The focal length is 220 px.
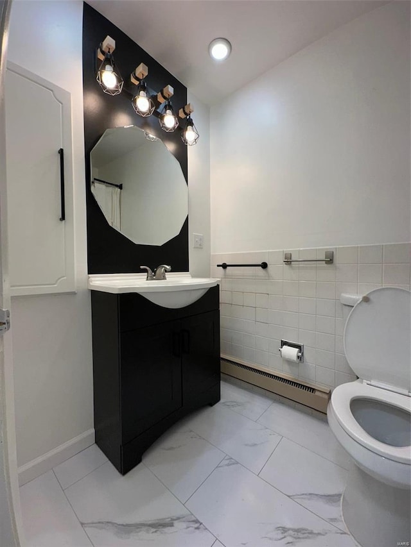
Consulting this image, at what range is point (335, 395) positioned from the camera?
0.98 metres

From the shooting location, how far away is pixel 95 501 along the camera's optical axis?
919mm

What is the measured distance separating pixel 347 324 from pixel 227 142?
1.63m

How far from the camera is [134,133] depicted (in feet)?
4.71

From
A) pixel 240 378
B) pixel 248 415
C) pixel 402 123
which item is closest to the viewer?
pixel 402 123

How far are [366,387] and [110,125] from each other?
6.47 ft

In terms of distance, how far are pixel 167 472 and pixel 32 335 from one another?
913mm

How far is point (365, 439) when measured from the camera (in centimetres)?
75

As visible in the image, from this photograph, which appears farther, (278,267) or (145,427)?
(278,267)

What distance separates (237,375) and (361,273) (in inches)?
45.6

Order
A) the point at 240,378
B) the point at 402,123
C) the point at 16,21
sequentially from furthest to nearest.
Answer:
1. the point at 240,378
2. the point at 402,123
3. the point at 16,21

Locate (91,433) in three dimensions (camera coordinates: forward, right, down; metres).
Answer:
(1.21, -0.63, 0.88)

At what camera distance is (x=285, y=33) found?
135 centimetres

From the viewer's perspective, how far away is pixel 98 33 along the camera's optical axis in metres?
1.25

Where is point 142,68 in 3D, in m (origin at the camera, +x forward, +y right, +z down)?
(1.31, -0.37, -1.22)

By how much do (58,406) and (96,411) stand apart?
0.19 m

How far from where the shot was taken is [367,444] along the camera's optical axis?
2.40 ft

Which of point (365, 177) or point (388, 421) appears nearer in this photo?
point (388, 421)

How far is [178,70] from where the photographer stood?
5.29ft

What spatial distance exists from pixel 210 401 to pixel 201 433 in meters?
0.23

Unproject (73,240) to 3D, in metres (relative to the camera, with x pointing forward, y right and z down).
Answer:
(1.15, -0.69, -0.17)

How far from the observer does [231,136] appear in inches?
71.8

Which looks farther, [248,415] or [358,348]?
[248,415]
